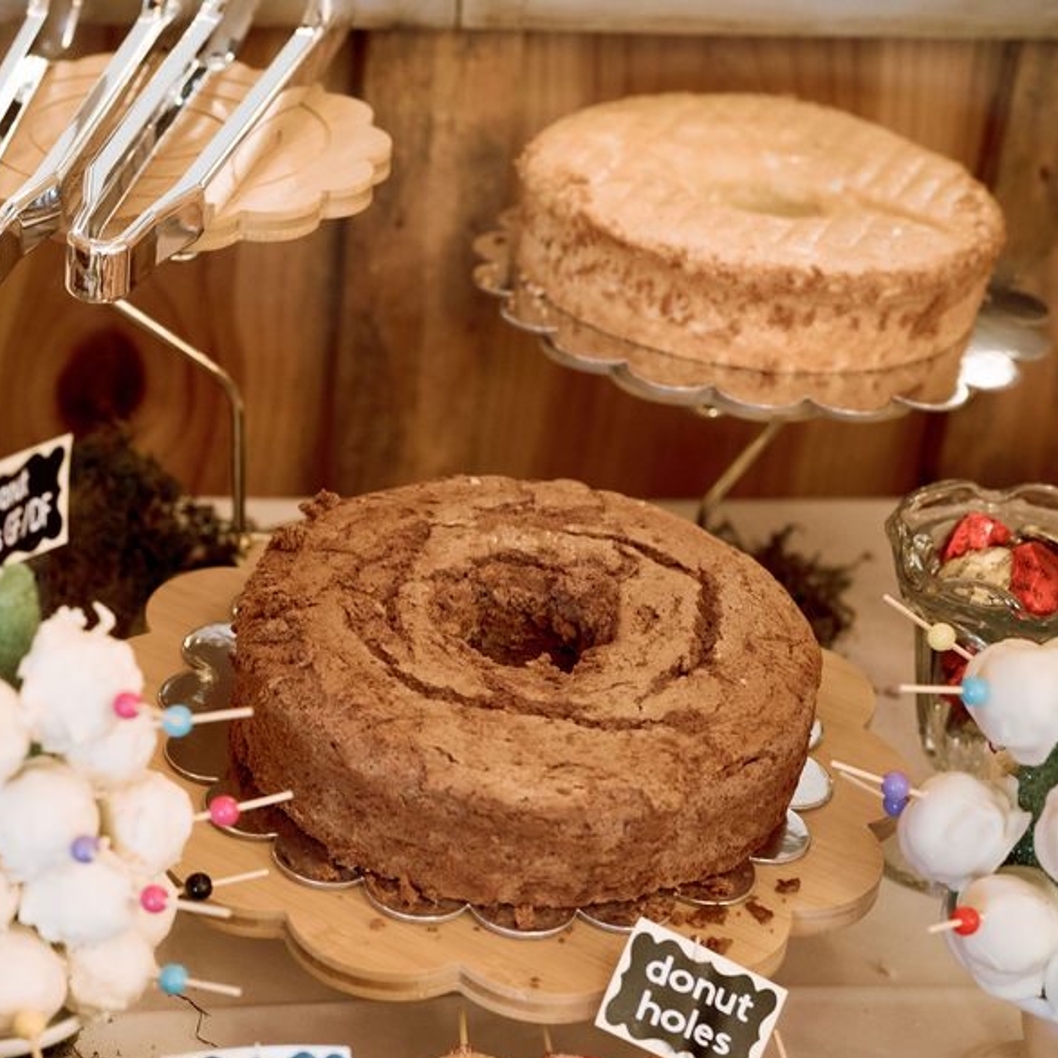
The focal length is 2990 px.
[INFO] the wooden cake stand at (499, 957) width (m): 0.29
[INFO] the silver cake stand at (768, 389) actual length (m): 0.26
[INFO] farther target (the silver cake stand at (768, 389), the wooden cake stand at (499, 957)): silver cake stand
